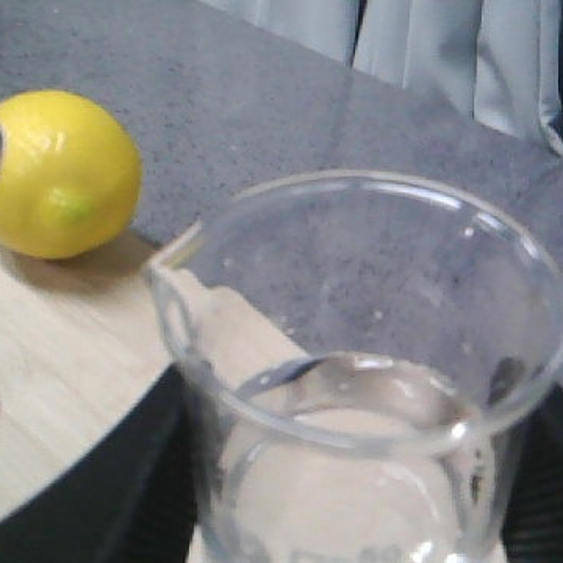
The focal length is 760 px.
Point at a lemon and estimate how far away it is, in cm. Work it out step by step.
Pixel: (64, 193)
Endpoints: (61, 257), (68, 92)
Apparent size = √((68 - 61)² + (257 - 92)²) = 165 px
True size ≈ 6.5 cm
Distance = focal length × true size / apparent size = 760 × 6.5 / 165 = 29.9 cm
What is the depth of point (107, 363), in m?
0.28
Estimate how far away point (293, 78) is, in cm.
60.0
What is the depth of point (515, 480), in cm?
10.3
